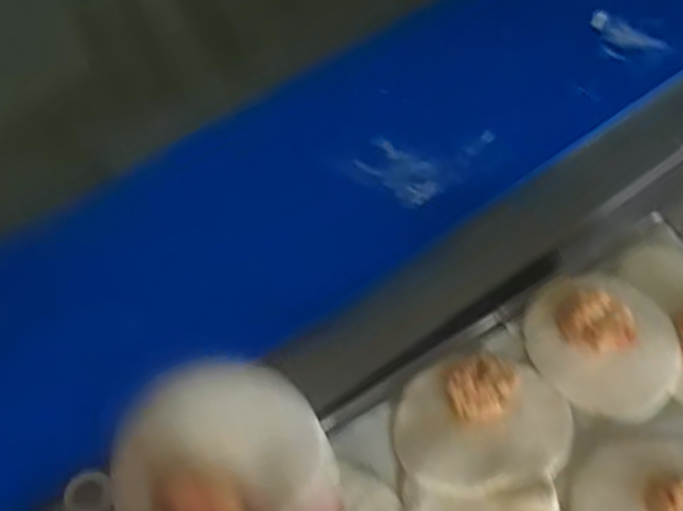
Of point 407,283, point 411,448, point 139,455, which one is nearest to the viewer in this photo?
point 139,455

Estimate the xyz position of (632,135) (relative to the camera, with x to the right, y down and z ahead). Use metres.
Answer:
(0.231, -0.096, 0.617)

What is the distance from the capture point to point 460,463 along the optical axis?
476 millimetres

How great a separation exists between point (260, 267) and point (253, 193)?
64mm

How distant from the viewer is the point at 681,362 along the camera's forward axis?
496mm

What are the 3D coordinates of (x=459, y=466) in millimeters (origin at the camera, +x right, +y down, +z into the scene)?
(71, 126, 476)

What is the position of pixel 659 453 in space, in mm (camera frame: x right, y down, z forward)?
(192, 120, 475)

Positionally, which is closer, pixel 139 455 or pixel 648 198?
pixel 139 455

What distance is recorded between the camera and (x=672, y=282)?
0.53 meters

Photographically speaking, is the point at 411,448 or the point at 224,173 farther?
the point at 224,173

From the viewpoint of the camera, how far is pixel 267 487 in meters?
0.32

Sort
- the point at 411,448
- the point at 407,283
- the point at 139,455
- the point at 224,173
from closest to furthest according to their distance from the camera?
the point at 139,455 < the point at 411,448 < the point at 407,283 < the point at 224,173

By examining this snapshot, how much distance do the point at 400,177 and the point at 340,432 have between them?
0.22 m

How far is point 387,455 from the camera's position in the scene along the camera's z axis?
0.49 meters

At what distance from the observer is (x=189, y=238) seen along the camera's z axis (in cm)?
65.3

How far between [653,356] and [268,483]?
29.1 centimetres

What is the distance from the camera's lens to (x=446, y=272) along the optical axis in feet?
1.90

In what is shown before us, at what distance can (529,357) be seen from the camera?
51.7 centimetres

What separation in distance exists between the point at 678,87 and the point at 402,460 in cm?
38.1

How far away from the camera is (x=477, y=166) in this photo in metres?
0.61

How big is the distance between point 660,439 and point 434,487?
14.3 cm

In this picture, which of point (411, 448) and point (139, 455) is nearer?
point (139, 455)

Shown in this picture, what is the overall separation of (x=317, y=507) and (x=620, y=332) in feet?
0.86
